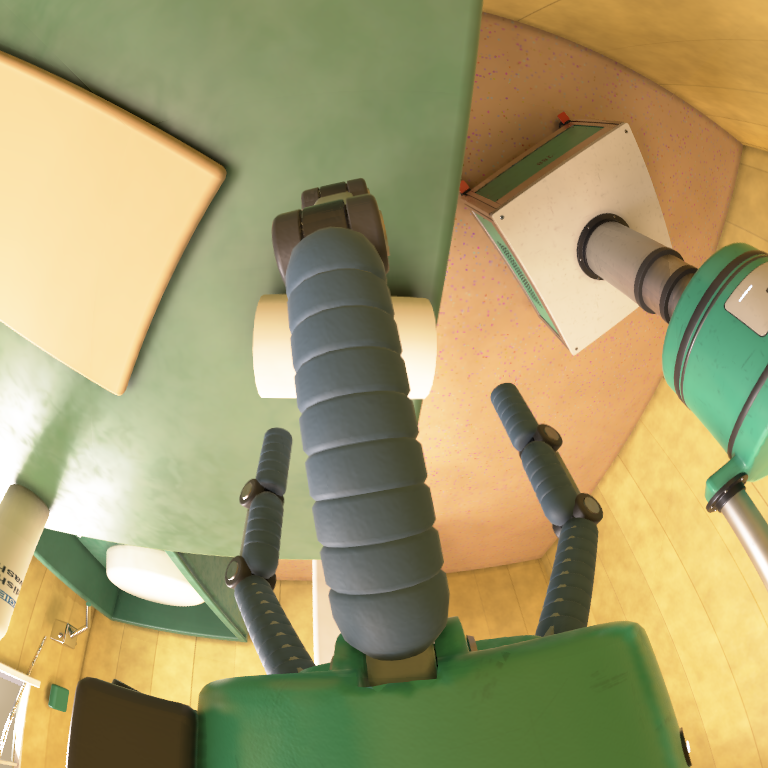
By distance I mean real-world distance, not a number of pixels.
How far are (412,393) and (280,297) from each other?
0.314ft

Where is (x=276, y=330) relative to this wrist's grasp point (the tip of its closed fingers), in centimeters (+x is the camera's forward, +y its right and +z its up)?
(1.7, -5.4, 1.7)

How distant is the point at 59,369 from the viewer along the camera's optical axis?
24.2cm

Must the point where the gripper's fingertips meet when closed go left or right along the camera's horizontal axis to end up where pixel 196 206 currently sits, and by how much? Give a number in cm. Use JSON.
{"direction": "left", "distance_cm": 10.5}

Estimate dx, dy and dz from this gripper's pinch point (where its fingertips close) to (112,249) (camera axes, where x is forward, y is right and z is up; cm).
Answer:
(0.7, -16.9, 7.4)

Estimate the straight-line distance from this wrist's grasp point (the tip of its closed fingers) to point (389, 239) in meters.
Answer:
0.091

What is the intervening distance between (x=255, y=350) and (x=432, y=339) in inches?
3.80

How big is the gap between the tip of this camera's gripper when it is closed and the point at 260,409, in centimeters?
15.5

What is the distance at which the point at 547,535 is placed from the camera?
2.493 m

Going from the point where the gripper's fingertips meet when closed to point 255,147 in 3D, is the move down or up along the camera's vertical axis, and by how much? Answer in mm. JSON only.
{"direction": "up", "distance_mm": 125}

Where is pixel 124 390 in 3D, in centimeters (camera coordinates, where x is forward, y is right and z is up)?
(25.3, -21.0, -0.5)

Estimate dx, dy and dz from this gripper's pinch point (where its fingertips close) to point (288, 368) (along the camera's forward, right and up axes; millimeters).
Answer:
(21, -48, -3)

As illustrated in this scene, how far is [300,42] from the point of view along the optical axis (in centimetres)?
14.1

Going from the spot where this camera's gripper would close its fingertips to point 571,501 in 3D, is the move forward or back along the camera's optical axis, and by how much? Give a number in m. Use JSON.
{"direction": "back", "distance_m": 0.047}

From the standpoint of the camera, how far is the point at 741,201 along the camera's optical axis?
978 mm

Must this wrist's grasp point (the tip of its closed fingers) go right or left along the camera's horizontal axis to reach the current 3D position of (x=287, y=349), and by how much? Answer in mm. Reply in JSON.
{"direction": "left", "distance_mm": 48}

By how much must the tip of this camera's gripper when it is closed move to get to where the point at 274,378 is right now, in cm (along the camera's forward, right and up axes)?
(2.4, -5.7, -0.8)

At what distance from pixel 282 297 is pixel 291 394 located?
2.23 inches

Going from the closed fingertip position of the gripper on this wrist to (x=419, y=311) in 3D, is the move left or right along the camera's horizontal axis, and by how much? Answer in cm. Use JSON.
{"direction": "right", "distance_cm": 2.3}

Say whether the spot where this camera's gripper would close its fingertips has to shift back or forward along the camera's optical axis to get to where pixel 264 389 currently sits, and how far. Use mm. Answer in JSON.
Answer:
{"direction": "forward", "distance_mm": 30}
